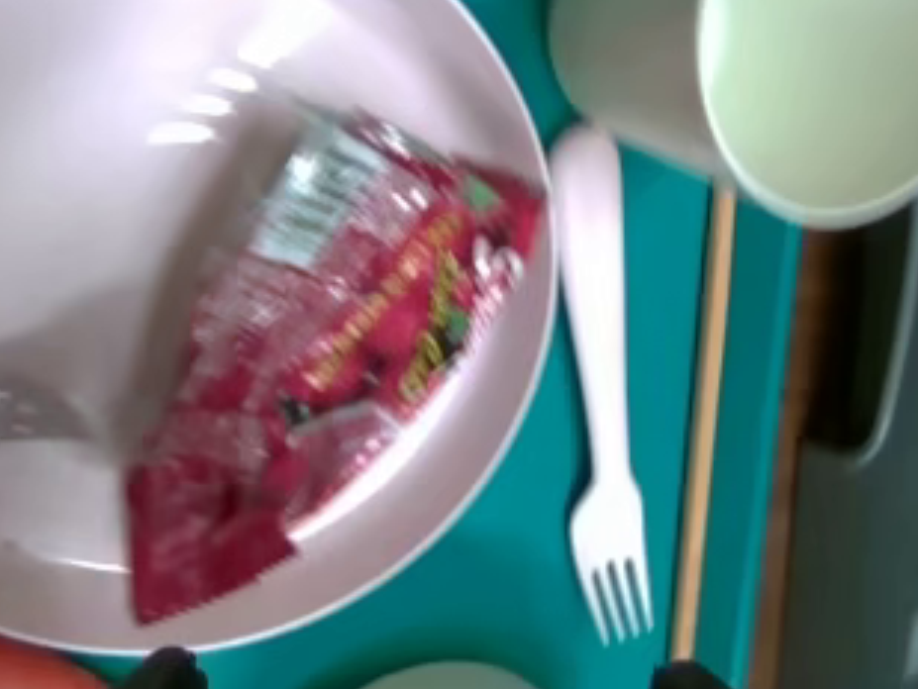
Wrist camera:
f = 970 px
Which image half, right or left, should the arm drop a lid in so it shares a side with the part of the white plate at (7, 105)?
left
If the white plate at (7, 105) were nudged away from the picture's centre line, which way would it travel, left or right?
left
